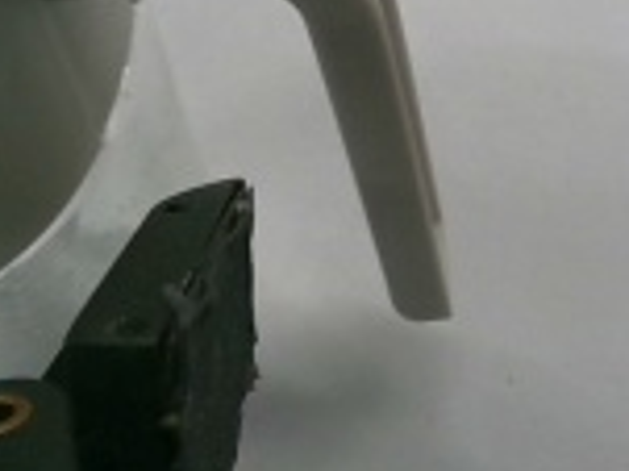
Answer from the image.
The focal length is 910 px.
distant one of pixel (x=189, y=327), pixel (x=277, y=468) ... pixel (x=277, y=468)
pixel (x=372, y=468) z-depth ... 14.5 centimetres
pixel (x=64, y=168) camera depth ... 9.5 centimetres
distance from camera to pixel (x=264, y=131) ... 20.1 centimetres
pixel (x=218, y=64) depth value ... 21.9 centimetres
